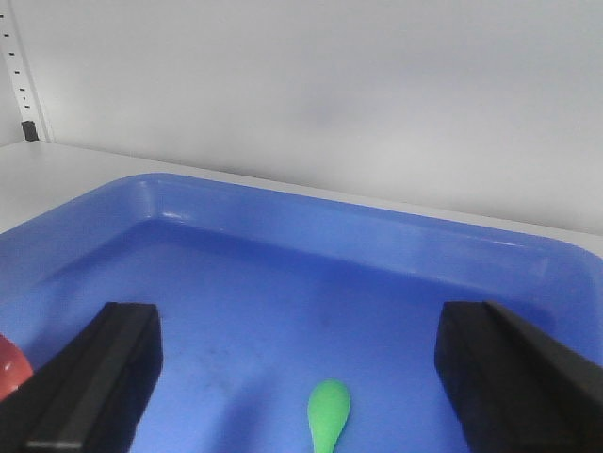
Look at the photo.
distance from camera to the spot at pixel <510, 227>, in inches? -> 13.3 inches.
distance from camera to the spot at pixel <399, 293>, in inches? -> 10.4 inches.
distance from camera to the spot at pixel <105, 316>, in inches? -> 3.9 inches.
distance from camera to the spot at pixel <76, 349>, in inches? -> 3.5 inches.
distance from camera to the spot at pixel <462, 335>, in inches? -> 3.7 inches.
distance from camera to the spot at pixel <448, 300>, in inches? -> 10.4 inches.
